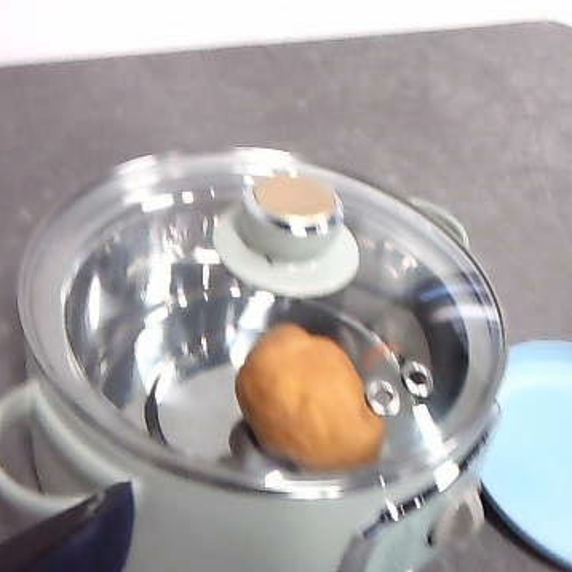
> From this photo, how wide is the rounded knob at pixel (293, 226)? Use millimeters.
43mm.
> camera to the orange-brown potato distance pls
Use millimeters.
384mm.
> For my depth test, please say which of the lid at pixel (162, 274) and the rounded knob at pixel (293, 226) is the farther object.
The lid.
